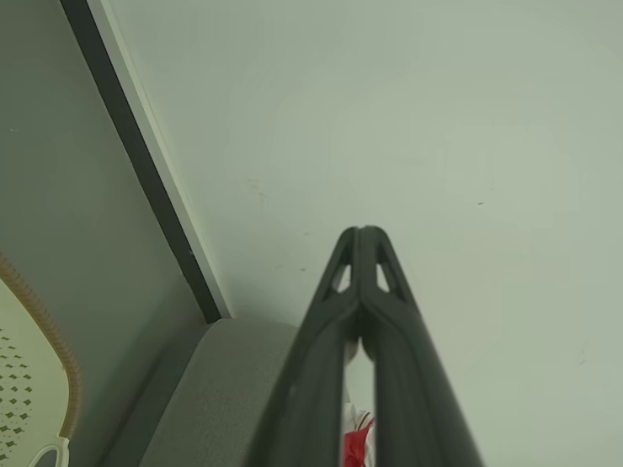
Estimate the camera's range to point (15, 119). Report lengths in centimeters. Roughly is fine. Don't use digits.
fifty-five centimetres
What's the 3D distance point (160, 246) to point (58, 425) in centimeters? Roughly is fine. Don't use digits.
forty-two centimetres
Tell me the distance from the viewpoint to point (564, 367). Report lengths in centimeters. Roughly is fine. Don't use digits.
seventy-six centimetres
I'm trying to tell which is farther from the camera, point (160, 246) or point (470, 279).
point (160, 246)
